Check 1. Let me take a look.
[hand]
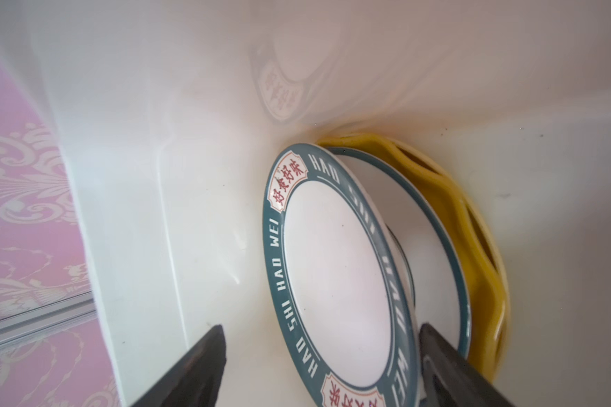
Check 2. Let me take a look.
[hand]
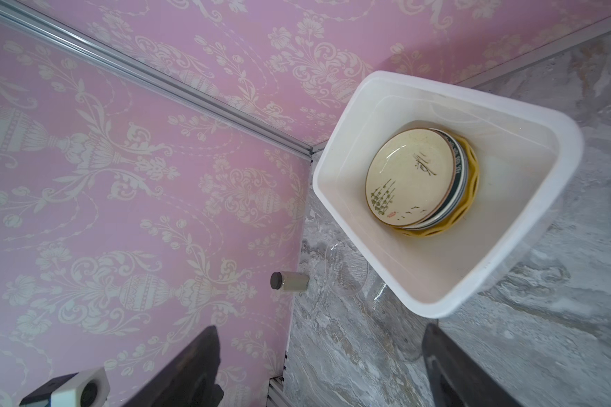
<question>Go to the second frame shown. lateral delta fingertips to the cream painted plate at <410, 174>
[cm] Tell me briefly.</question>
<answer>Should be 18.0 cm right.</answer>
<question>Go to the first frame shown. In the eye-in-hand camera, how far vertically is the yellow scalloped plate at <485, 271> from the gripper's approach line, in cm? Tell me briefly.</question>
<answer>1.1 cm up.</answer>
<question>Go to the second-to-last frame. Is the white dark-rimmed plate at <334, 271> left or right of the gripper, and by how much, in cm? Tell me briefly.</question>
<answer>1.2 cm right or so.</answer>
